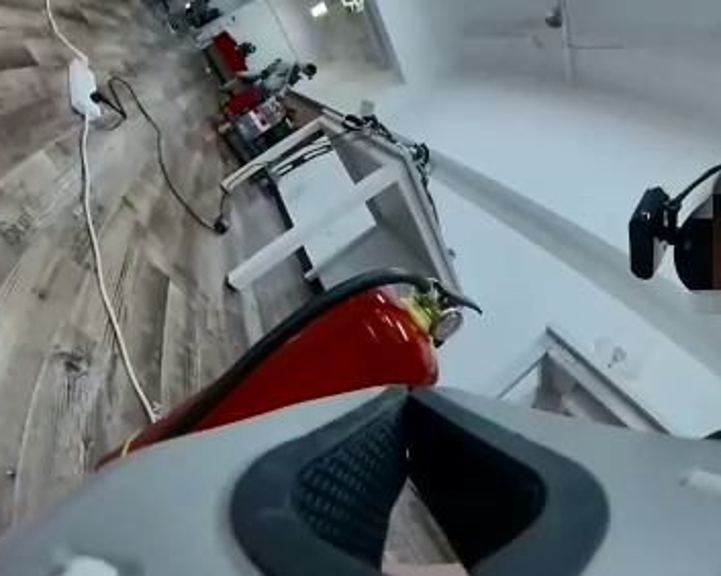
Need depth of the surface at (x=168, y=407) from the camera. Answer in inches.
Close to 18.9 in.
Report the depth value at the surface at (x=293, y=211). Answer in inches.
Looks like 120.7 in.
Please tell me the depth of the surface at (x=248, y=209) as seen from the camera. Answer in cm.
I'd estimate 195.6 cm.
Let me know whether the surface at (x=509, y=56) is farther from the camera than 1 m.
Yes.
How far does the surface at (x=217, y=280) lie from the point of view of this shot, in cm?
Around 95.5 cm.
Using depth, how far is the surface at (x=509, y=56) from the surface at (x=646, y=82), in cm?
approx 153.0 cm
